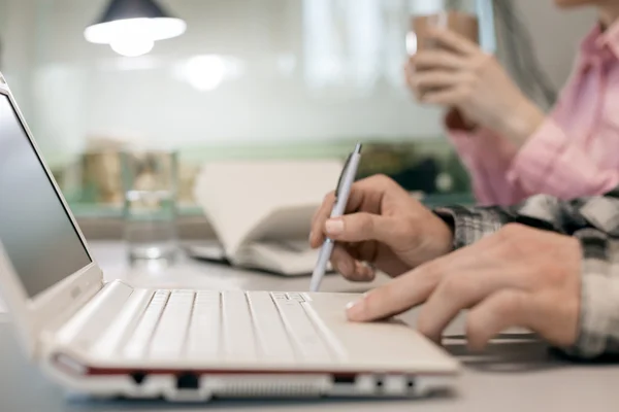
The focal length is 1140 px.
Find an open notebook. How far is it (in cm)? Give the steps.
Position in the image: (264, 212)
Endpoints: (188, 247), (334, 185)
Size in the image = √((334 − 188)² + (247 − 185)²) = 159 px
Physical size ≈ 15.2 cm
Depth = focal length × physical size / size in the image = 1140 × 15.2 / 159 = 109.0 cm
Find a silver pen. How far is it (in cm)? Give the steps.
Position in the image: (336, 213)
Endpoints: (313, 290), (358, 143)
Size in the image = √((358 − 313)² + (290 − 143)²) = 154 px
Physical size ≈ 11.6 cm
Depth = focal length × physical size / size in the image = 1140 × 11.6 / 154 = 85.9 cm
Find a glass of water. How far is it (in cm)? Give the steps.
Position in the image: (151, 204)
Endpoints: (149, 150), (152, 261)
Size in the image = √((152 − 149)² + (261 − 150)²) = 111 px
Physical size ≈ 10.9 cm
Depth = focal length × physical size / size in the image = 1140 × 10.9 / 111 = 111.9 cm
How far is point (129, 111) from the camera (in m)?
1.49
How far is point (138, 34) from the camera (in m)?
1.28
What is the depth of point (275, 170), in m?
1.16
